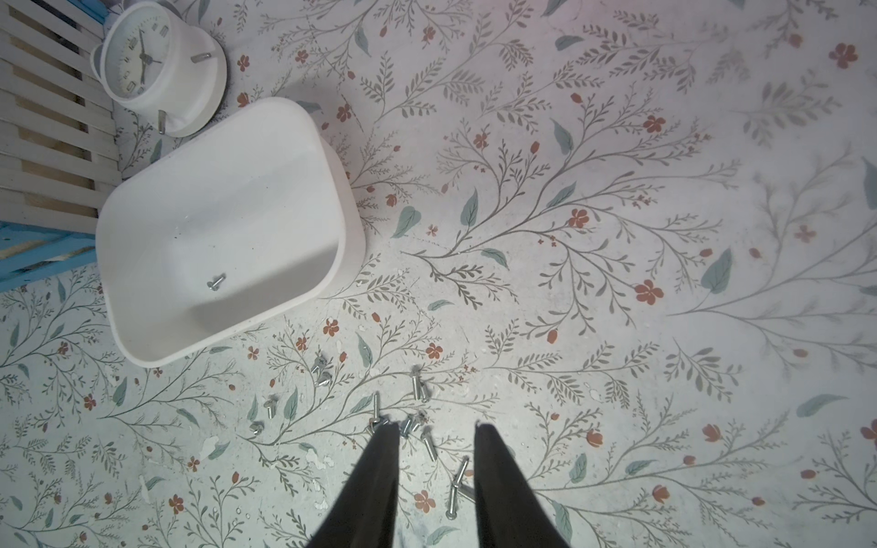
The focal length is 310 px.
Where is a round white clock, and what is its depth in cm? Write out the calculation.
Position in the image: (160, 67)
Edge pixels: (133, 110), (193, 27)
Apparent size = sqrt((193 - 133)^2 + (110 - 27)^2) = 102 px
True size ≈ 10.1 cm
Distance from the camera = focal length * true size / apparent size = 310 * 10.1 / 102 = 30.7 cm
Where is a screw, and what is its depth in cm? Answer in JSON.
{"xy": [452, 499], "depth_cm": 26.6}
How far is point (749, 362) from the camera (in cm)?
22.6
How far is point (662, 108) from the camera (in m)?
0.25
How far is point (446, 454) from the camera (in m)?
0.27
